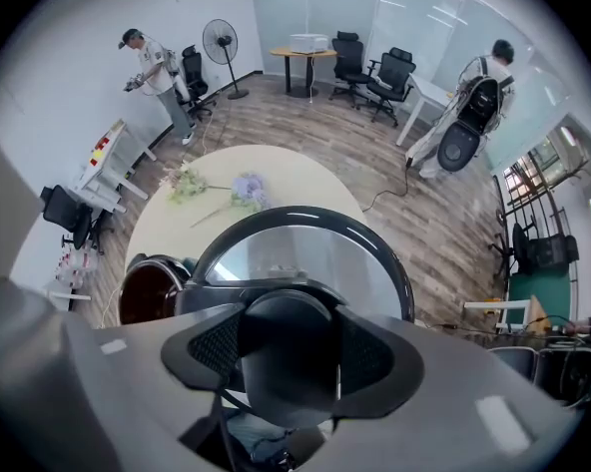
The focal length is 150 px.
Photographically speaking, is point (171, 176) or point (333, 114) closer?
point (171, 176)

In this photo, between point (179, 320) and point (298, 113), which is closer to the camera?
point (179, 320)

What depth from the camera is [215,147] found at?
5.352 feet

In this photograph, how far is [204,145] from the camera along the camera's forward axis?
5.441ft

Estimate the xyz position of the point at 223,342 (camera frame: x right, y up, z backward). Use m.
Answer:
(-0.046, -0.068, -0.078)

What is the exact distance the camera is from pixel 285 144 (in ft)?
5.24

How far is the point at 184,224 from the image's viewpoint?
0.49 metres

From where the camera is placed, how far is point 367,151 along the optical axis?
61.60 inches

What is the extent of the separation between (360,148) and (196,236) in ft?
6.25

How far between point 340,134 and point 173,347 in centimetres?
218.0

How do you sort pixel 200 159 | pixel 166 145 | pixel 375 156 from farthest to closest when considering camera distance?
pixel 166 145 → pixel 375 156 → pixel 200 159

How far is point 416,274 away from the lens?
114.3 cm

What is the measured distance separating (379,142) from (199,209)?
2150mm

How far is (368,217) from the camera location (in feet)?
4.29

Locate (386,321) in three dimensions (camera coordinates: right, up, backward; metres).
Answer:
(0.055, -0.051, -0.075)

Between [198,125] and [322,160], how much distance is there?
212.7 cm

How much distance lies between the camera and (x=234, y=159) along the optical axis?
0.57m

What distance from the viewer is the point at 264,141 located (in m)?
1.62

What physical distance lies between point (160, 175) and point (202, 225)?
201.5cm

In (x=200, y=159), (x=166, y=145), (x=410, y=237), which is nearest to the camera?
(x=200, y=159)

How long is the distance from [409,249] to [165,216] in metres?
1.77

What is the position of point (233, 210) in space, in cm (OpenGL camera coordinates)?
(-21.7, 9.1, -49.8)

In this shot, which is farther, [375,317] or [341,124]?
[341,124]
